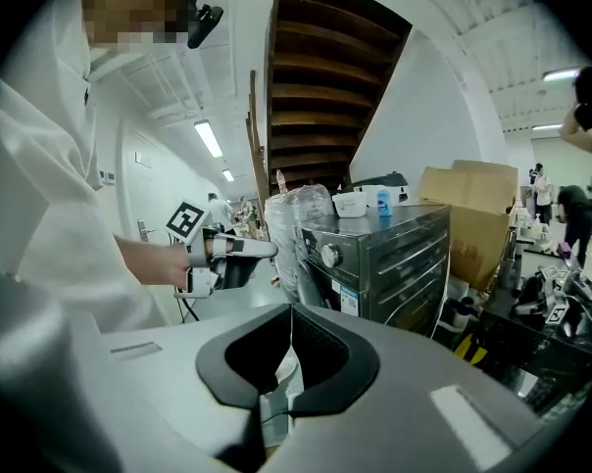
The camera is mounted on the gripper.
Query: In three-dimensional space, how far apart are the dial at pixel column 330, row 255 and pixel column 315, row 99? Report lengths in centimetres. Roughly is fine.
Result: 157 centimetres
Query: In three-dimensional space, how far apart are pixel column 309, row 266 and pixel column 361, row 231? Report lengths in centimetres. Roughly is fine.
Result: 33 centimetres
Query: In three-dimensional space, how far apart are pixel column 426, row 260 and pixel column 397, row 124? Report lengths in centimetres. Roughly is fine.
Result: 165 centimetres
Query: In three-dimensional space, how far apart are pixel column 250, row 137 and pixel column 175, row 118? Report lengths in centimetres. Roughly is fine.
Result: 104 centimetres
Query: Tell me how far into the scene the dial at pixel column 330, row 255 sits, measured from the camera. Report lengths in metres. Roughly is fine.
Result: 0.40 metres
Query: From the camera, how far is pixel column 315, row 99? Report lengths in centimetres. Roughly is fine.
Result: 113 centimetres
